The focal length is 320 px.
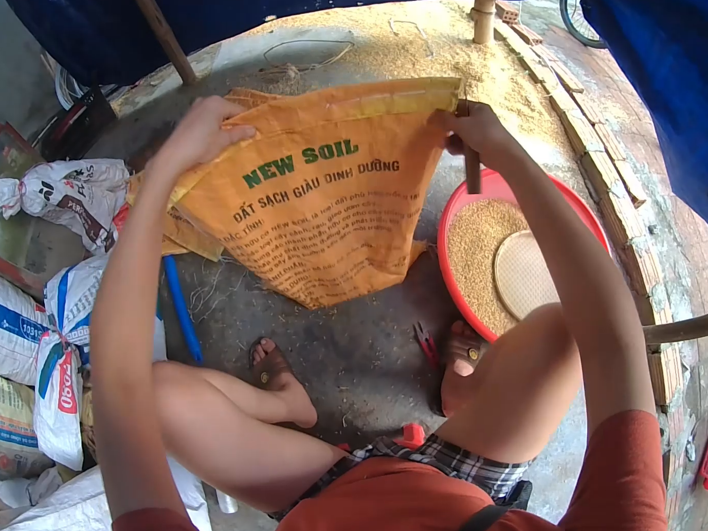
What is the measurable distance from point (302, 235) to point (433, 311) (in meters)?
0.371

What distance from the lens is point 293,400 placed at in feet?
1.862

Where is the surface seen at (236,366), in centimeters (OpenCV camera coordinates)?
(-28.4, 23.9, 69.3)

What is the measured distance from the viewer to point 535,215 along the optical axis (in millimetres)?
273

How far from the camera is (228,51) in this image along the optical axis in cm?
115.0

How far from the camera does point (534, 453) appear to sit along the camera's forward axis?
296 millimetres

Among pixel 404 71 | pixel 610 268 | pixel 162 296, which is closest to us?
pixel 610 268

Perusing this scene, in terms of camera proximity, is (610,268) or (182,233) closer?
(610,268)

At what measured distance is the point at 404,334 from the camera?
714mm

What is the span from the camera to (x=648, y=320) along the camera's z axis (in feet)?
2.029

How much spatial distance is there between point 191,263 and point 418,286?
60.3cm

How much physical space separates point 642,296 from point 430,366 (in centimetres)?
70.0

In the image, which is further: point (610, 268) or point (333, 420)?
point (333, 420)

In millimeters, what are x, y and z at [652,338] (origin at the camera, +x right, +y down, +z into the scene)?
(835, 193, 565)

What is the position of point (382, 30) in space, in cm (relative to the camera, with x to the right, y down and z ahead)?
(12.0, -108.1, 114.7)

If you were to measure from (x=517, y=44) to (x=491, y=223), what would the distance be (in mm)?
999

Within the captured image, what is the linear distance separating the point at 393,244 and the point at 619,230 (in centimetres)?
76.9

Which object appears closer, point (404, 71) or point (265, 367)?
point (265, 367)

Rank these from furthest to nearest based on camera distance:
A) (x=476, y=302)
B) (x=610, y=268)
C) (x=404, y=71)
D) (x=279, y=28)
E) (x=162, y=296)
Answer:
(x=279, y=28) > (x=404, y=71) > (x=162, y=296) > (x=476, y=302) > (x=610, y=268)

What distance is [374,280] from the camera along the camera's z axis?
2.223 ft

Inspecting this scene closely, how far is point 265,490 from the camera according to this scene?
12.03 inches

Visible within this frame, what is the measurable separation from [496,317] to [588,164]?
0.678 meters

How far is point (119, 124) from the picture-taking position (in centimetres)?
109.7
